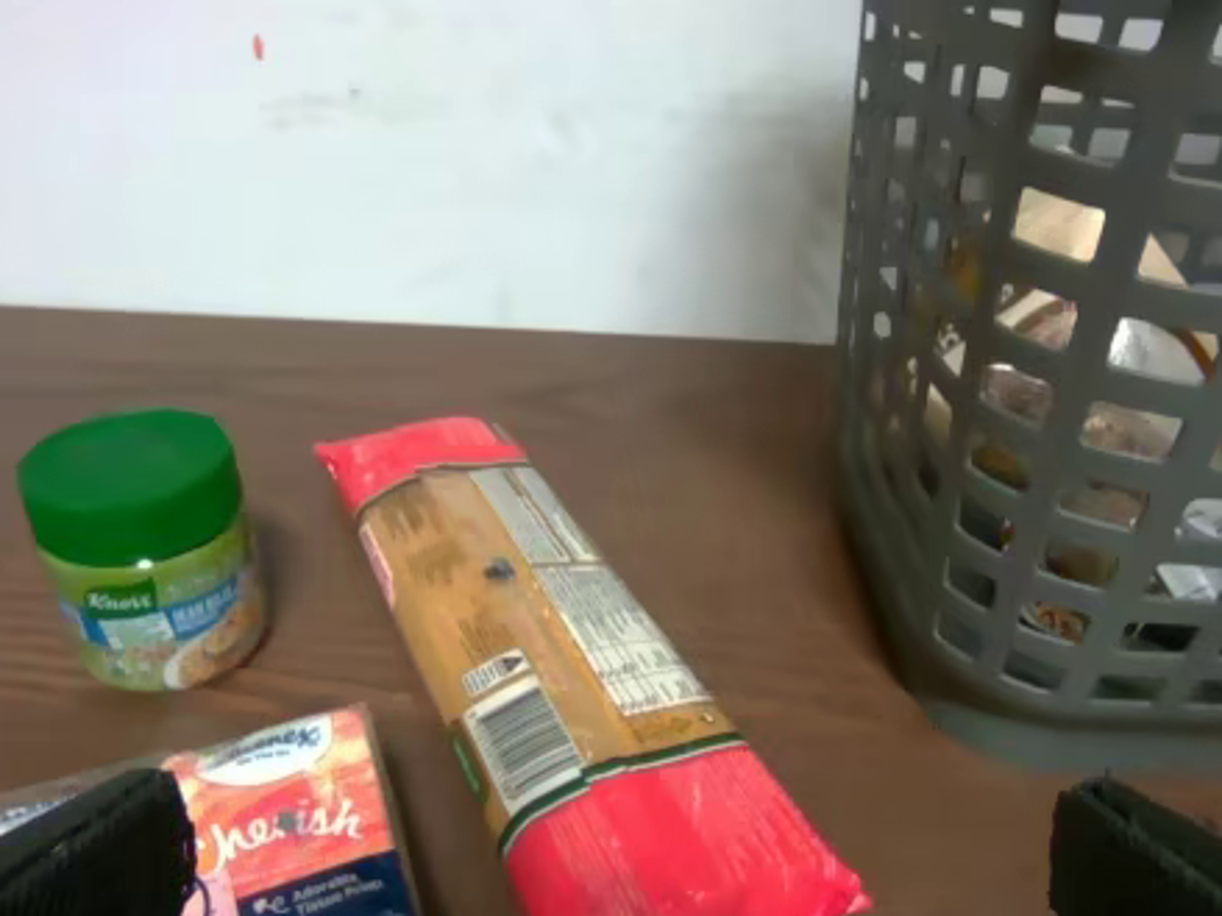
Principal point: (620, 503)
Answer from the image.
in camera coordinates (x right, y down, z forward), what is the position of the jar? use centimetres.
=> -15.9, -0.9, 29.0
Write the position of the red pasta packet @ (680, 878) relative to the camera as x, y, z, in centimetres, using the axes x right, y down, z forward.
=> 1.5, 9.9, 23.9
